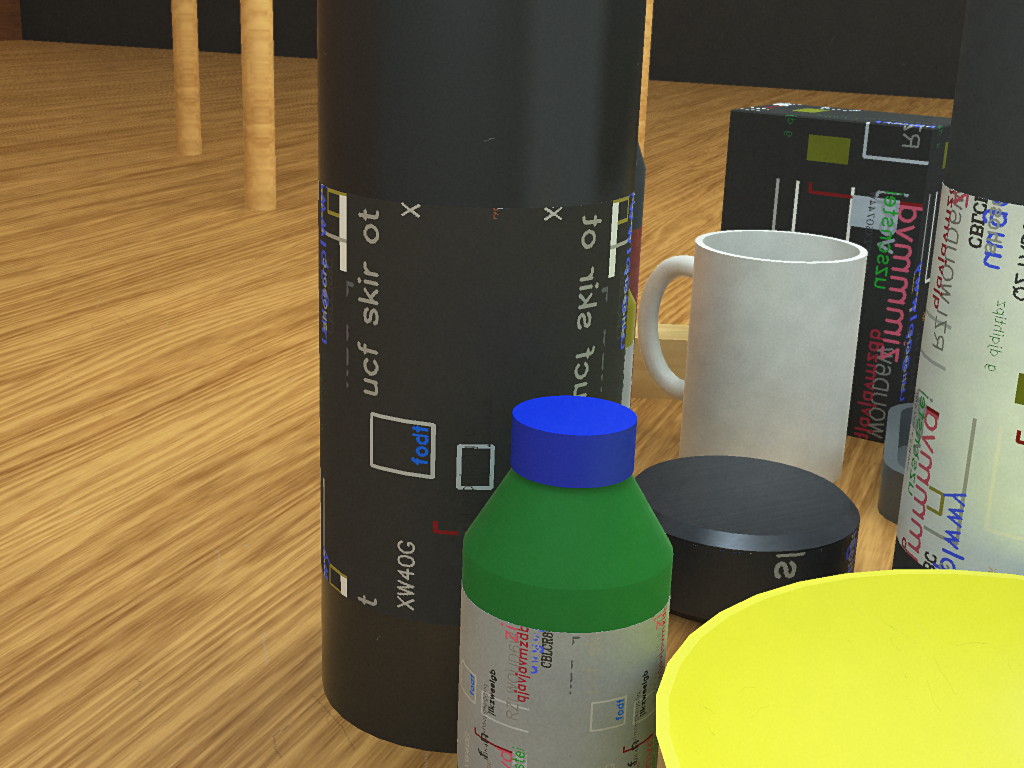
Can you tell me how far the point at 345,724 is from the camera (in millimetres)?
383

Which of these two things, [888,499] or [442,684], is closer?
[442,684]

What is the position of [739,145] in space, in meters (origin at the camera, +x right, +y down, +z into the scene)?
(0.112, -0.117, 0.646)

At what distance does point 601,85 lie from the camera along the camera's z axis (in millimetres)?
329

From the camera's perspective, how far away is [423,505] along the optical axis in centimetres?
35.0

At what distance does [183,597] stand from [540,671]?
19.2 centimetres

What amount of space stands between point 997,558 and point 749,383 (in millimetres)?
187

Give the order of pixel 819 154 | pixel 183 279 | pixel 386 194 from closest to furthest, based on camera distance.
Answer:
pixel 386 194 → pixel 819 154 → pixel 183 279

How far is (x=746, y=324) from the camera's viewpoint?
1.820ft

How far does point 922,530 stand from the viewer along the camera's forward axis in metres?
0.407

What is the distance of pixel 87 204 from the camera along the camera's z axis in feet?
3.917

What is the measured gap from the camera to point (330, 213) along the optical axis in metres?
0.348

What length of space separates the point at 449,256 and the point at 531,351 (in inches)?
1.30

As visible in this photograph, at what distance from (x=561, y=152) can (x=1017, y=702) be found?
198 mm

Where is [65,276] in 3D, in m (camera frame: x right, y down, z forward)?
(-0.312, -0.075, 0.917)

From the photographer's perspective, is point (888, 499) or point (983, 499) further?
point (888, 499)

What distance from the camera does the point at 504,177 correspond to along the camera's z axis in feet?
1.062
